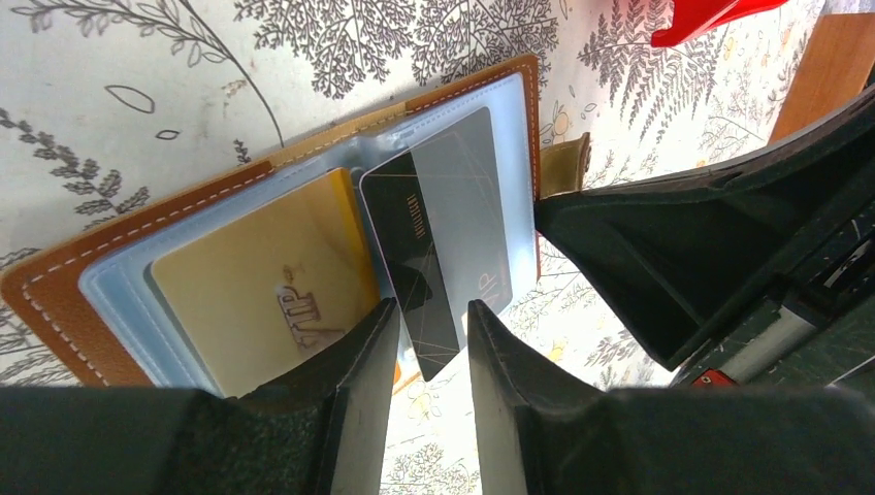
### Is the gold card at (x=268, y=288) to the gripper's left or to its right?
Left.

